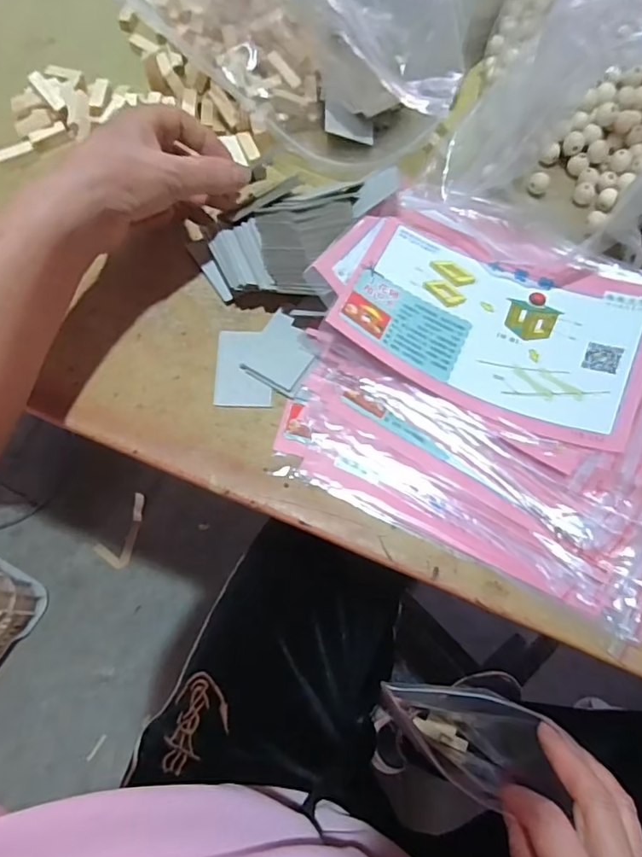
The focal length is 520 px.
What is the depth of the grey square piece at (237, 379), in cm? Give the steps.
Edges: (242, 331), (242, 408)
True span ≈ 5.6 cm
Span in pixels = 408 − 331 = 77 px
Depth = focal length × true span / span in pixels = 520 × 5.6 / 77 = 37.8 cm
